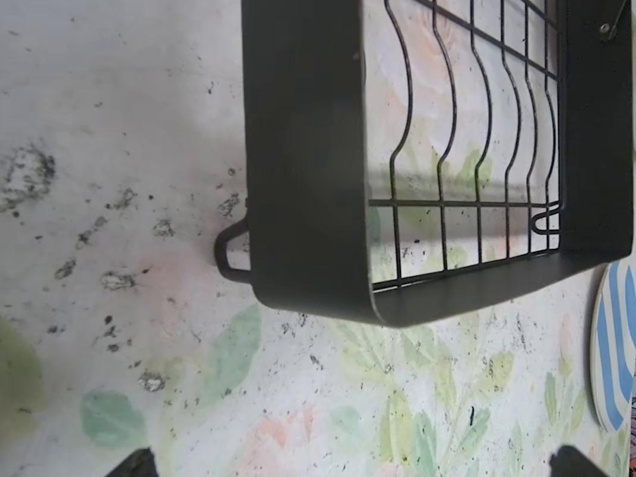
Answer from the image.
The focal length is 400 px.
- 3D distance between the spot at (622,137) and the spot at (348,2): 28.0 centimetres.
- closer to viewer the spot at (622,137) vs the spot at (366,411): The spot at (366,411).
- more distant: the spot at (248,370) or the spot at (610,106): The spot at (610,106).
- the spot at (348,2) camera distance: 8.6 centimetres.
